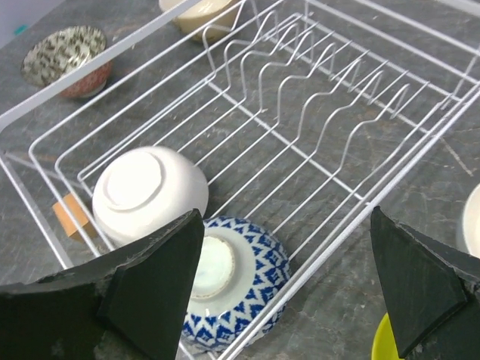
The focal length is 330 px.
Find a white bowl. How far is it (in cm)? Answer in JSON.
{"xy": [151, 186], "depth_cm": 29.0}
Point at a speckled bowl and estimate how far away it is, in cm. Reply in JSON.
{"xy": [73, 45], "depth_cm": 47.4}
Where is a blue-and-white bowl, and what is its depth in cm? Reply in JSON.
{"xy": [243, 273], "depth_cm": 24.6}
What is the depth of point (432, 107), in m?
0.392
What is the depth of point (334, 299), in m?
0.299
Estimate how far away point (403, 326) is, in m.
0.108
